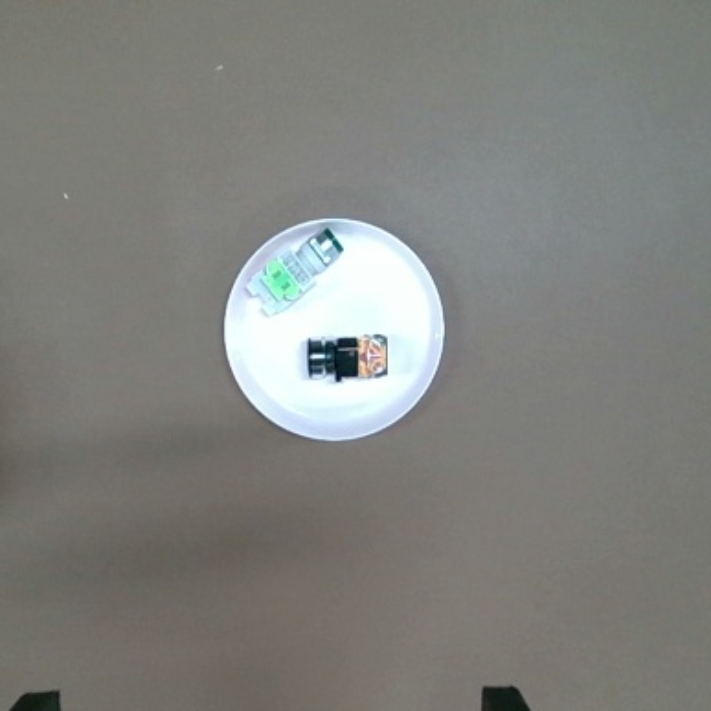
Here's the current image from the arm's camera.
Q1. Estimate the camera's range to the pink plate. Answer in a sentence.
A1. The pink plate lies at roughly 62.2 centimetres from the camera.

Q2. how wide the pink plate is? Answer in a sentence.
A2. The span of the pink plate from edge to edge is 18.4 centimetres.

